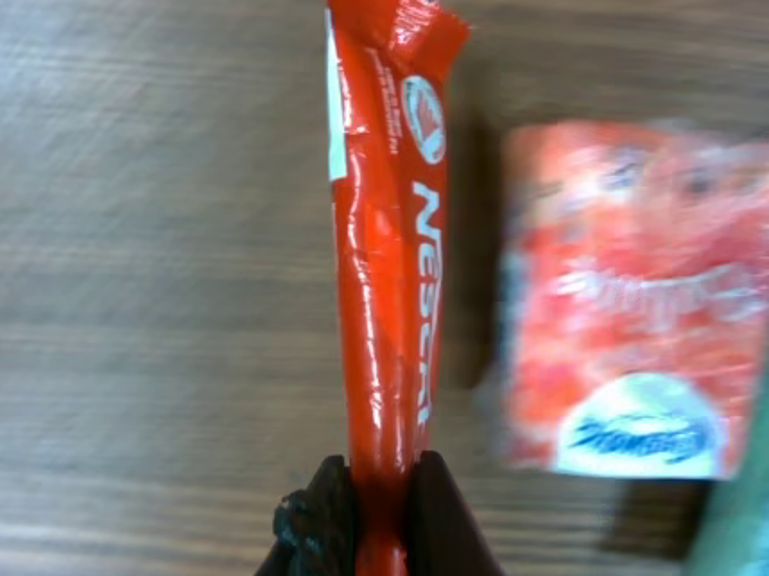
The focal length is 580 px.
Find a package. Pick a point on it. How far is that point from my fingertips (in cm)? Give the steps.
Where the fingertips would meet: at (381, 487), depth ≈ 9.5 cm
Package: at (655, 223), depth ≈ 11.3 cm
Forward = object depth − fingertip depth = 11.3 − 9.5 = 1.8 cm
Right of the fingertips ≈ 5.3 cm
Down from the fingertips ≈ -4.5 cm
Straight-line distance = √(forward² + right² + down²) = √(1.8² + 5.3² + (-4.5)²) = 7.2 cm
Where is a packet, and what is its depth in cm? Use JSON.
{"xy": [375, 160], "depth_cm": 8.4}
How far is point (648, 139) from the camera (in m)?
0.110
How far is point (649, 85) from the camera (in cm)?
13.6
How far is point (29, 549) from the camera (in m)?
0.153
